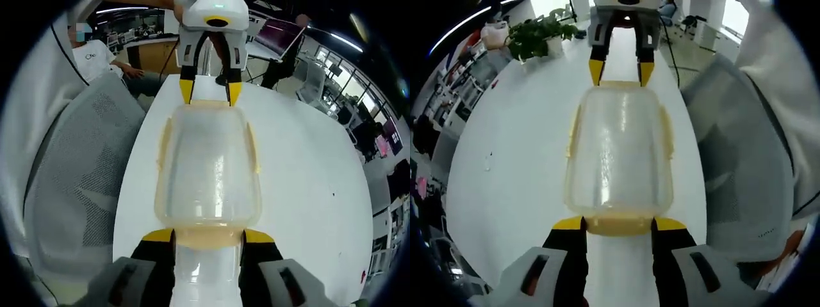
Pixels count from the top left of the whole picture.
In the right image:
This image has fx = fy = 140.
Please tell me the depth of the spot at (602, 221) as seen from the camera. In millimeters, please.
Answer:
Around 109 mm.
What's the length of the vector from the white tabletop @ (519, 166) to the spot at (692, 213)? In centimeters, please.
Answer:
Straight line: 40.3 cm.
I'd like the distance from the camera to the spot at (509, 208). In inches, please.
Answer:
9.1 in from the camera.
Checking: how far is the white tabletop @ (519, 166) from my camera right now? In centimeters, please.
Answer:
Roughly 27.5 cm from the viewpoint.
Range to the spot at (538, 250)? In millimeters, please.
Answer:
Estimated at 51 mm.
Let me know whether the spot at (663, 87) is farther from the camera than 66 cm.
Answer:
No.
